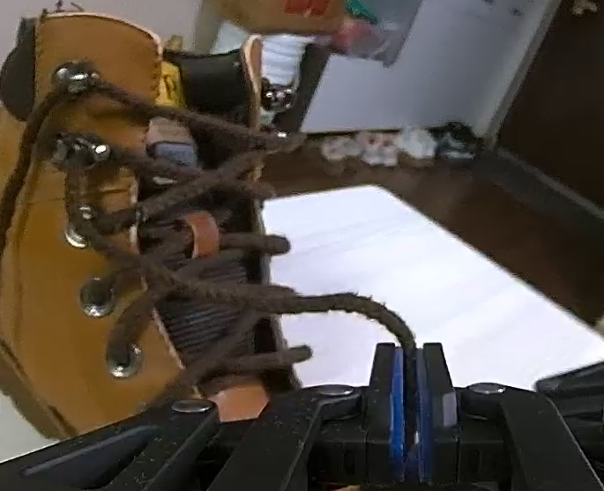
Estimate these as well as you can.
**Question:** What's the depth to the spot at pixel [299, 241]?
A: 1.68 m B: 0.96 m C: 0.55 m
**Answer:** C

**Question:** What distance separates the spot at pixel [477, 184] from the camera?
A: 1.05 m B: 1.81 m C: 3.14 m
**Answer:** C

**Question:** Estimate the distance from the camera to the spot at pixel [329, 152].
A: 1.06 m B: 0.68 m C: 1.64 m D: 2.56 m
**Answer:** D

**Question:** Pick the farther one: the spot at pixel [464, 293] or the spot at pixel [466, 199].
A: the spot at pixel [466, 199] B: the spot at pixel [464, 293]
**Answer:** A

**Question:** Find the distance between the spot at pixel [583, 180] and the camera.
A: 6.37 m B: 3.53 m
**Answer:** B

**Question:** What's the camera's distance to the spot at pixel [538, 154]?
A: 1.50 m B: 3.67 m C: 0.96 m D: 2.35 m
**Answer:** B

